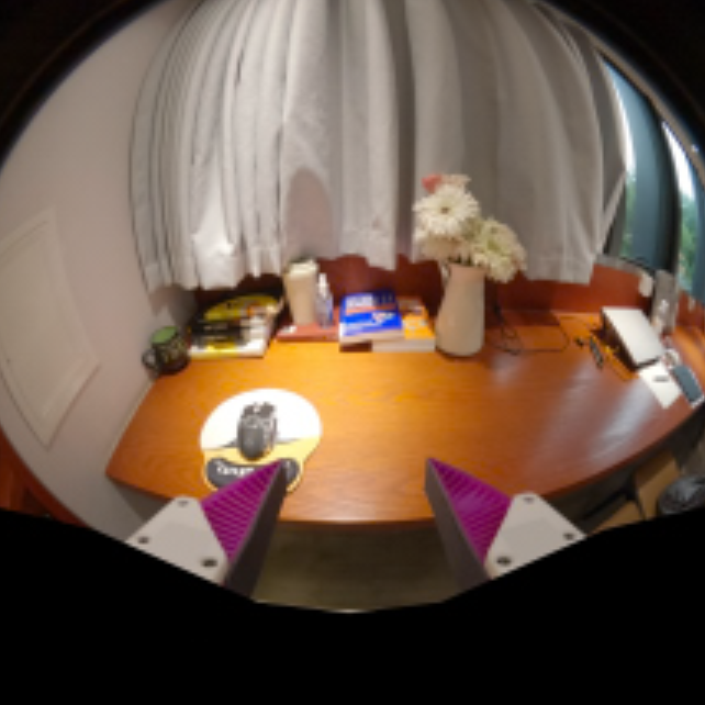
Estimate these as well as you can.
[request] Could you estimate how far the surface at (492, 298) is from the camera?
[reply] approximately 78.3 centimeters
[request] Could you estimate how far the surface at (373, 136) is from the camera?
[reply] approximately 45.6 centimeters
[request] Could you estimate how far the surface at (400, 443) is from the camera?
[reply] approximately 46.5 centimeters
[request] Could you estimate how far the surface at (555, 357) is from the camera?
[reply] approximately 62.1 centimeters
